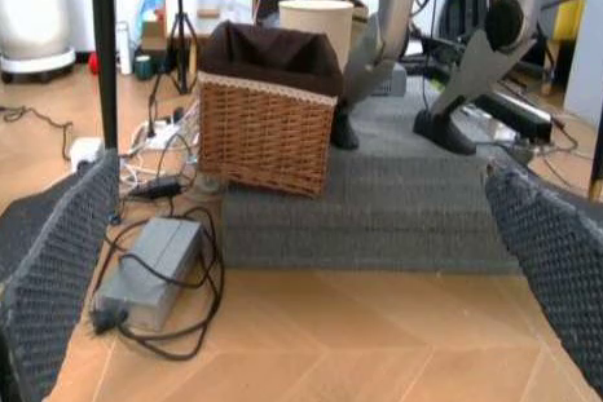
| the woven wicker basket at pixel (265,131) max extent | 28.5cm |
